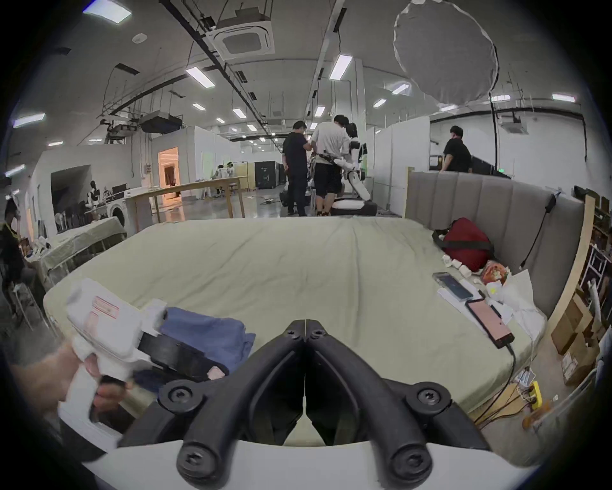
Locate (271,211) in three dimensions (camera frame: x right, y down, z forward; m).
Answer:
(-0.713, -0.687, 3.667)

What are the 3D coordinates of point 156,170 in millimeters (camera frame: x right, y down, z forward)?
(-6252, -3120, 5402)

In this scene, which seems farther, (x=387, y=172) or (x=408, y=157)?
(x=387, y=172)

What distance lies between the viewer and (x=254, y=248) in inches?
26.75

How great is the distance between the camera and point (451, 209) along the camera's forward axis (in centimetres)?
67.2

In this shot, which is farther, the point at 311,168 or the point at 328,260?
the point at 311,168

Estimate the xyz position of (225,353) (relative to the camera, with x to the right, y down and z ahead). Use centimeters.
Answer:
(-13.1, 17.7, 24.3)

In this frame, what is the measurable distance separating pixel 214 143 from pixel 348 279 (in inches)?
336.48

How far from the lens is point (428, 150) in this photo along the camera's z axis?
6.470ft

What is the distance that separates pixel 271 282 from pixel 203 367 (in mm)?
306

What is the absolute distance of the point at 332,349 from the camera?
0.078 m

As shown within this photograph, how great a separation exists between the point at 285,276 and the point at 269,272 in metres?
0.057

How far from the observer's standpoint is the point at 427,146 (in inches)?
78.13

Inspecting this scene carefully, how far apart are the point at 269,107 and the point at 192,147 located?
373.6 centimetres

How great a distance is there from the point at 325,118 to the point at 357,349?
26.376 ft

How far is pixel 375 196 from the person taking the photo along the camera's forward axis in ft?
12.354

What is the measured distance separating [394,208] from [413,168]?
223.9 cm

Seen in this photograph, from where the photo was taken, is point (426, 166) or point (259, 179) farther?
point (259, 179)

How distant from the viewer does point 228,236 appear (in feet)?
2.716

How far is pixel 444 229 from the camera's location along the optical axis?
0.737m

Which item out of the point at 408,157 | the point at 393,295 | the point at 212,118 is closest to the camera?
the point at 393,295

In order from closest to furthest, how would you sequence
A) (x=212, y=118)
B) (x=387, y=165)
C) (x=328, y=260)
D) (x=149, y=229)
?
(x=328, y=260)
(x=149, y=229)
(x=387, y=165)
(x=212, y=118)

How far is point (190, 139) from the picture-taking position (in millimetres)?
5242
